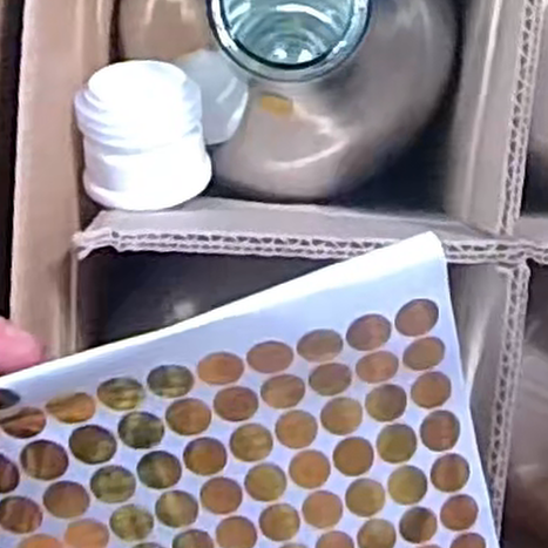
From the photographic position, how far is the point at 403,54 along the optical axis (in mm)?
338

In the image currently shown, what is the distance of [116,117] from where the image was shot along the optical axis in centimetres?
31.6

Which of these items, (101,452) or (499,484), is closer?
(101,452)

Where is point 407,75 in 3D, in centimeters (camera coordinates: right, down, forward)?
(5.1, -7.6, 34.5)

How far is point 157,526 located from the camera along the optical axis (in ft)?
0.91

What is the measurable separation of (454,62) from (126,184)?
141 mm

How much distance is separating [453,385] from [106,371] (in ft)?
0.31

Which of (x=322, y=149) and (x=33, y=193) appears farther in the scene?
(x=322, y=149)

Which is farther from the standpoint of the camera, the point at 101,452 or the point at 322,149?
the point at 322,149

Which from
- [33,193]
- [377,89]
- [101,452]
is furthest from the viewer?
[377,89]

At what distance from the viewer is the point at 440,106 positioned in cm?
37.0

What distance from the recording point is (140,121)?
1.044 ft

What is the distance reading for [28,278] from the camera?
294 mm

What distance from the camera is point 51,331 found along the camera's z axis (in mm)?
314

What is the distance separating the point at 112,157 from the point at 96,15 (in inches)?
2.36

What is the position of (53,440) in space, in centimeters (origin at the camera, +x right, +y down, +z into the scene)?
(-5.7, 4.3, 25.4)

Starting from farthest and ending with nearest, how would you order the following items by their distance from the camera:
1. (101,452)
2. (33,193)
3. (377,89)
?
(377,89) → (33,193) → (101,452)

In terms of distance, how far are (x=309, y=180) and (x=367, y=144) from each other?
2.7 cm

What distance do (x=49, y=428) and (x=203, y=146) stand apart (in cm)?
12.0

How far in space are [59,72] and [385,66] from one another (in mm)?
115

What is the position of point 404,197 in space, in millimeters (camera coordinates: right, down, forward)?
(57, -34, 401)

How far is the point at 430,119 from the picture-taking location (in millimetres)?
371

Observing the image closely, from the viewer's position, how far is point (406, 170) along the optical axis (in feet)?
1.28
